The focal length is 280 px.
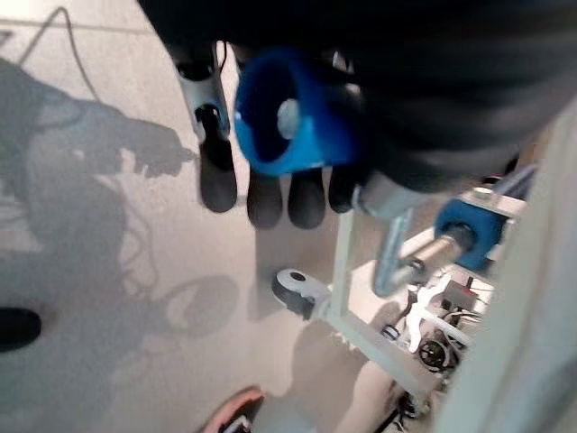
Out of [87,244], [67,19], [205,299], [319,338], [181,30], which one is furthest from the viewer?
[319,338]

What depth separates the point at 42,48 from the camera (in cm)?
35.7

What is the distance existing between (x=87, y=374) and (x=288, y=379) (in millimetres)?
574

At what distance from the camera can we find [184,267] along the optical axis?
564 millimetres

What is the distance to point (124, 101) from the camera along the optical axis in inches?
16.78

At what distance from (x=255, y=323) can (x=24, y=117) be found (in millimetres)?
596

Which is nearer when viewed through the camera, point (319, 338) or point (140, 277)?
point (140, 277)

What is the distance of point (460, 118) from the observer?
0.201ft

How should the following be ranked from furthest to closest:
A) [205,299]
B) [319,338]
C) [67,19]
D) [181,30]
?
[319,338] → [205,299] → [67,19] → [181,30]

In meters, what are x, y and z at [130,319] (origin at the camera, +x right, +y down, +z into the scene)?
(-0.309, 0.164, 0.528)

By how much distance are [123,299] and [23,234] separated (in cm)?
18.1

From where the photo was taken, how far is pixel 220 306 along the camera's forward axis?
64.7cm

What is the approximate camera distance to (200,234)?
565 mm

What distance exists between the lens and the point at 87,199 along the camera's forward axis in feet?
1.425

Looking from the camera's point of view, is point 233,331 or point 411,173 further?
point 233,331

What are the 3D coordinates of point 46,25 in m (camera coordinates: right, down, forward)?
(-0.320, -0.268, 0.353)

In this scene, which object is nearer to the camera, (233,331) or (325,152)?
(325,152)

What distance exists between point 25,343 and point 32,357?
55 millimetres

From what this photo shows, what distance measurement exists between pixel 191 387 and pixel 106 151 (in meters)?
0.547

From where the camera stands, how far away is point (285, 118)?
0.281 ft

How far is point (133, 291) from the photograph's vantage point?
51.7 cm

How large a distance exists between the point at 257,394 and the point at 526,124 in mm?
923

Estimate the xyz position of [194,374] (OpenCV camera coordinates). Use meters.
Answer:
(-0.234, 0.333, 0.657)
